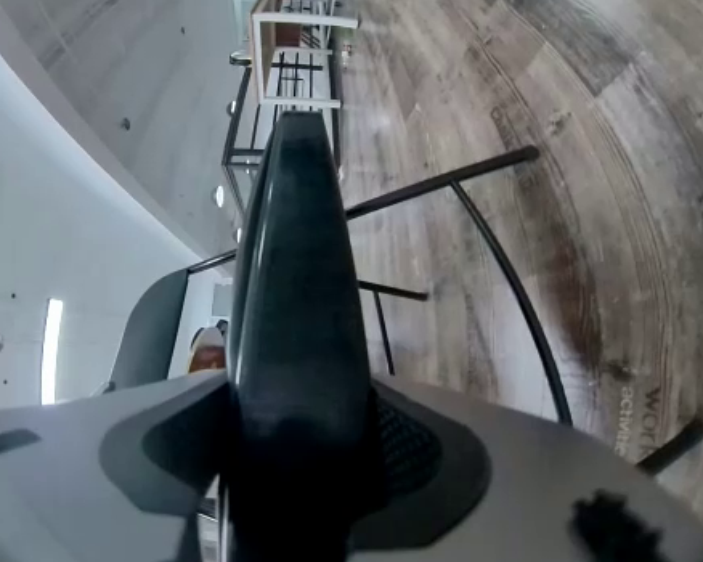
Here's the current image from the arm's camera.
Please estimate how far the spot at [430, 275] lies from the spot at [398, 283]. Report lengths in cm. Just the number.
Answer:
18.2
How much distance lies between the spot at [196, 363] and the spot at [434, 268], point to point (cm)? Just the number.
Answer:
83.0
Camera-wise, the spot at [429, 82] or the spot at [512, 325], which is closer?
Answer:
spot at [512, 325]
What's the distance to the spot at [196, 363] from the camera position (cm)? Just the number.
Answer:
72.3
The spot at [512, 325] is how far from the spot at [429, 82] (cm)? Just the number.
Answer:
67.9
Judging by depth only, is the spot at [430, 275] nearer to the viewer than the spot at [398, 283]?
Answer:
yes
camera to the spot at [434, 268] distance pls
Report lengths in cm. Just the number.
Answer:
66.1
